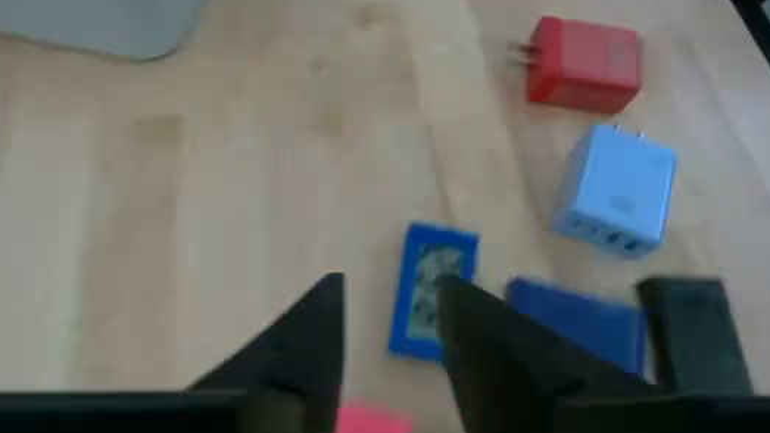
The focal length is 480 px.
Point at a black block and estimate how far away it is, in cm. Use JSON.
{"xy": [692, 332], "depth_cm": 21.7}
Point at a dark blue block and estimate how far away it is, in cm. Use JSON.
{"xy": [580, 323], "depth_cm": 21.7}
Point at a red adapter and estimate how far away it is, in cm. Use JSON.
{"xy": [583, 62], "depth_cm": 26.8}
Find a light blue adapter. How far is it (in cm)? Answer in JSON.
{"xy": [619, 192], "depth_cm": 23.2}
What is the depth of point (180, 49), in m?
0.30
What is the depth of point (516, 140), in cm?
27.7
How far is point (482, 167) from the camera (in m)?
0.27
